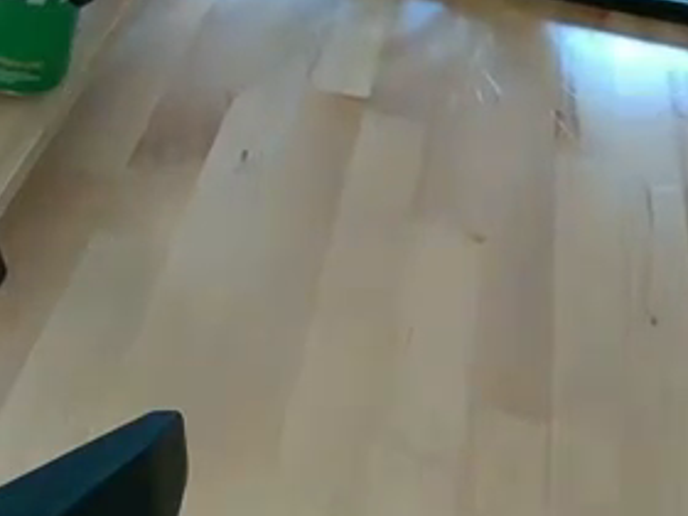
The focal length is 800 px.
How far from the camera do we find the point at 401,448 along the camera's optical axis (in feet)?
1.35

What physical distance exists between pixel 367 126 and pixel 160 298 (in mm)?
204

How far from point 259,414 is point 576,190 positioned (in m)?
0.28

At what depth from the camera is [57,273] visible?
46.9 centimetres

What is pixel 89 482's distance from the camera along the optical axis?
3.21 inches

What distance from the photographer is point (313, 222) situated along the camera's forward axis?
512mm

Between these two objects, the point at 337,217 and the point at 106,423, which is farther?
the point at 337,217

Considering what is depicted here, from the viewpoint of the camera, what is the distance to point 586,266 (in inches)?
19.94

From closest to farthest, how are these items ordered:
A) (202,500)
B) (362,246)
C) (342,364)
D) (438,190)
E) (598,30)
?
1. (202,500)
2. (342,364)
3. (362,246)
4. (438,190)
5. (598,30)

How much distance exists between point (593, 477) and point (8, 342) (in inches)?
12.65

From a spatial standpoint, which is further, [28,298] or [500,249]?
[500,249]

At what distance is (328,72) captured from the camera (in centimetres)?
61.3

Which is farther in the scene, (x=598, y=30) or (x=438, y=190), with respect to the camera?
(x=598, y=30)

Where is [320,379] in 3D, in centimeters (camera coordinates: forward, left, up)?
(43.6, 1.2, -6.7)

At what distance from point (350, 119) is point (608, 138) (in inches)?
7.66

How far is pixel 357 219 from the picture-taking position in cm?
51.7

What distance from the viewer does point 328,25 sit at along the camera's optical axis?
654 millimetres

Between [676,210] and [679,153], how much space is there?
2.50 inches

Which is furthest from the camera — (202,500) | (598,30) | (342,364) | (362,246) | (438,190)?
(598,30)

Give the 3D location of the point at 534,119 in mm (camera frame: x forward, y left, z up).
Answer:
(600, -144, 104)

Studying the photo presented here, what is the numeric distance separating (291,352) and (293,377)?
0.02 meters

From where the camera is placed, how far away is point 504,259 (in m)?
0.51

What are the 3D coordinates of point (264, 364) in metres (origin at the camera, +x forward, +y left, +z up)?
(0.439, 0.043, -0.059)
